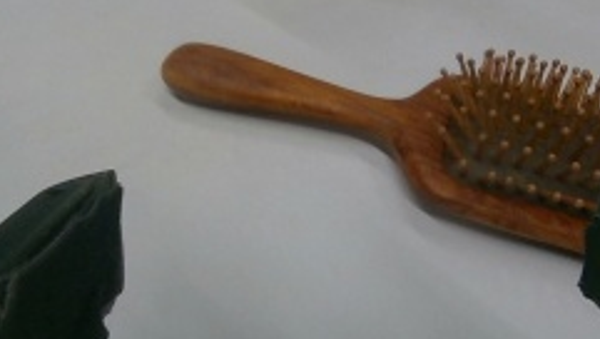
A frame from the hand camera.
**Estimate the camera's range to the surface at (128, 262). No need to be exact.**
18 centimeters.

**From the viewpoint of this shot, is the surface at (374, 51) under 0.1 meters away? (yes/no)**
No.

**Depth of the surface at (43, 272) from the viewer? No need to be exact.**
7 centimeters.

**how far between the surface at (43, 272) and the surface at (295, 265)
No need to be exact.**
13 centimeters.

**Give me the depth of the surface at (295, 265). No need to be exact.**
19 centimeters.

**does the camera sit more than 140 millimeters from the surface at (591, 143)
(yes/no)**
Yes.

